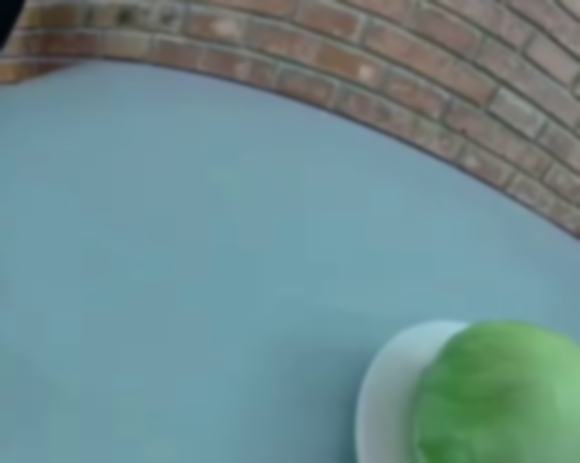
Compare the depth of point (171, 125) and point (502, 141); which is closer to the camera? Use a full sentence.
For point (171, 125) versus point (502, 141), closer to the camera is point (171, 125).
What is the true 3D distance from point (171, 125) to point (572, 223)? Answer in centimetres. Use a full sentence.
Point (171, 125) and point (572, 223) sit about 73.6 centimeters from each other.
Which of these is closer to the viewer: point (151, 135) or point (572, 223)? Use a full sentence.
Comparing point (151, 135) and point (572, 223), the smaller distance from the camera belongs to point (151, 135).
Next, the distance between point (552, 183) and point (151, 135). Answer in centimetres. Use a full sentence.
The estimated distance from point (151, 135) to point (552, 183) is 65.5 centimeters.
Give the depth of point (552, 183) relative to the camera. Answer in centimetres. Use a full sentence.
Point (552, 183) sits 47.6 centimeters from the camera.
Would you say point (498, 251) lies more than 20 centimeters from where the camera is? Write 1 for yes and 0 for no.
1
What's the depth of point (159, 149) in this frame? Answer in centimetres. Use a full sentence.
In this image, the depth of point (159, 149) is roughly 28.7 centimeters.
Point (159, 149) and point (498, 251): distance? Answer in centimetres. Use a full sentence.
The actual distance between point (159, 149) and point (498, 251) is close to 35.4 centimeters.
